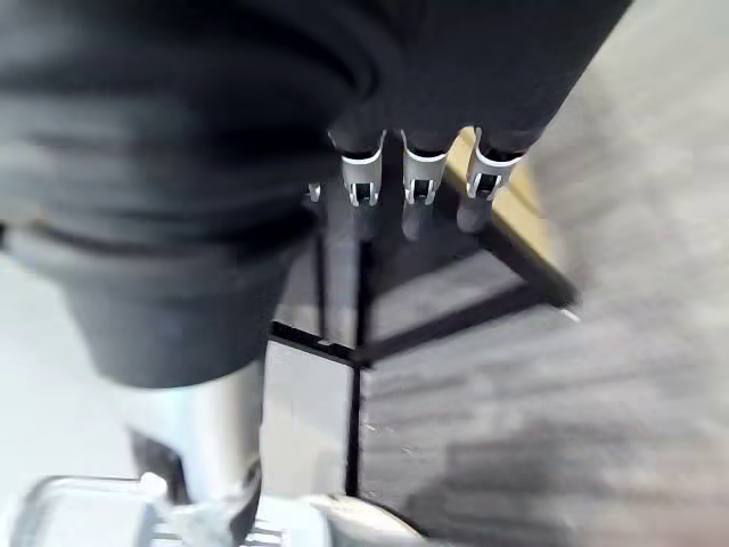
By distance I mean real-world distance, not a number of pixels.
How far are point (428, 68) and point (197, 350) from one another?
0.078m

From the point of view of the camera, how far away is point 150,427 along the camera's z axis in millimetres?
98

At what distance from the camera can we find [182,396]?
0.092 m

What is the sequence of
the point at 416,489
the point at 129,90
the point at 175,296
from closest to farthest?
the point at 129,90 < the point at 175,296 < the point at 416,489

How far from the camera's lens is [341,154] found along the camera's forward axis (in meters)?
0.080

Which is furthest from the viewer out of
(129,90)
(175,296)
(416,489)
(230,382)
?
(416,489)

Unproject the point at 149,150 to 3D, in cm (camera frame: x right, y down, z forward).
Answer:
(-2.7, -1.8, 4.6)

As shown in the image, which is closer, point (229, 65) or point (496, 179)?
point (229, 65)

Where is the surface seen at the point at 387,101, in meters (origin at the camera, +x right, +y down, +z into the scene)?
(0.007, -0.039, 0.072)

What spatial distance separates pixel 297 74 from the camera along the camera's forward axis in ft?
0.165

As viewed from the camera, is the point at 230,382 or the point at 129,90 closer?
the point at 129,90

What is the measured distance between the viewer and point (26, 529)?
252 mm

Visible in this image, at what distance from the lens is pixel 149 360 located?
8.2 cm

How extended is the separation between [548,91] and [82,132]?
8.2 centimetres

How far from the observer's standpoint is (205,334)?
7.8 centimetres

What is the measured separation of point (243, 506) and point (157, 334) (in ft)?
0.273

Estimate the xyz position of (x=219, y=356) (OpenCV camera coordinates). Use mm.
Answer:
(-34, 17, 87)

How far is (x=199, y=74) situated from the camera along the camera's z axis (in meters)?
0.042

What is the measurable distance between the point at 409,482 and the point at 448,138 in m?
0.280

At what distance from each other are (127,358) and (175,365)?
11 millimetres

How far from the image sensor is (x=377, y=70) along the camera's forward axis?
2.39 inches

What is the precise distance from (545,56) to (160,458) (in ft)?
0.454

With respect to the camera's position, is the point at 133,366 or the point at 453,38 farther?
the point at 133,366
